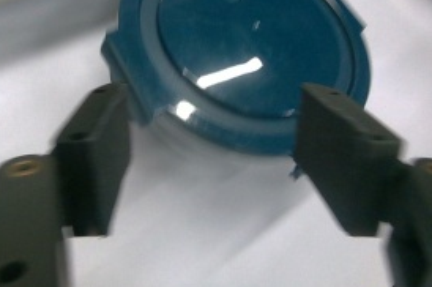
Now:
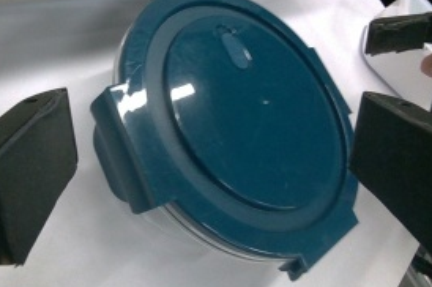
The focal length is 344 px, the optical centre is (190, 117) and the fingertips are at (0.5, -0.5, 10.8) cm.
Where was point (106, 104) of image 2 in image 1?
[108, 45]
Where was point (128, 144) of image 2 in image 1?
[126, 72]
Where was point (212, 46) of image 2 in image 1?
out of view
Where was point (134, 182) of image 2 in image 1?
[135, 101]
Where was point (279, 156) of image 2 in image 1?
[272, 71]
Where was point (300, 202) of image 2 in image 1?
[295, 108]
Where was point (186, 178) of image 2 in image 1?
[175, 93]
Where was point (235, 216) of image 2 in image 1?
[224, 122]
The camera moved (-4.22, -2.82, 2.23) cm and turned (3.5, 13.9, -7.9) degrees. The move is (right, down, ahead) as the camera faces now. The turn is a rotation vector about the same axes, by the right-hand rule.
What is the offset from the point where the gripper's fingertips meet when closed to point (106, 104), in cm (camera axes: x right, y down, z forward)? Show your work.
Match in image 1: (108, 45)
Lens distortion: small
With the camera's turn undone = (108, 45) rotated by (-3.5, -13.9, 7.9) degrees = (25, 44)
Disparity in x = 25 - 106 = -81 px
Pixels from centre = 25 - 190 = -165 px
Depth = (focal length × move right - pixels from centre × move ahead) / disparity = (344 × (-4.22) - (-165) × 2.23) / (-81) = (-1451.68 - (-367.95)) / (-81) = -1083.73 / (-81) = 13.4 cm
Right of the camera = (x - centre x) × depth / focal length = (106 - 190) × 13.4 / 344 = -3.3 cm
Down from the camera = (y - centre y) × depth / focal length = (104 - 117) × 13.4 / 344 = -0.5 cm
From the fingertips = (right, down, depth) - fingertips = (-3.3, -0.5, 13.4) - (0.5, -0.5, 10.8) = (-3.8, 0.0, 2.6) cm
If I closed now, would that point be between the fingertips? no
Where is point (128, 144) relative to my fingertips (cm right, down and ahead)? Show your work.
Match in image 1: (126, 72)
Lens distortion: small
With the camera's turn undone = (126, 72) rotated by (-3.5, -13.9, 7.9) degrees = (41, 76)
Disparity in x = 41 - 128 = -87 px
Pixels from centre = 41 - 190 = -149 px
Depth = (focal length × move right - pixels from centre × move ahead) / disparity = (344 × (-4.22) - (-149) × 2.23) / (-87) = (-1451.68 - (-332.27)) / (-87) = -1119.41 / (-87) = 12.9 cm
Right of the camera = (x - centre x) × depth / focal length = (128 - 190) × 12.9 / 344 = -2.3 cm
Down from the camera = (y - centre y) × depth / focal length = (144 - 117) × 12.9 / 344 = 1.0 cm
From the fingertips = (right, down, depth) - fingertips = (-2.3, 1.0, 12.9) - (0.5, -0.5, 10.8) = (-2.8, 1.5, 2.1) cm
If I closed now, would that point be between the fingertips? no
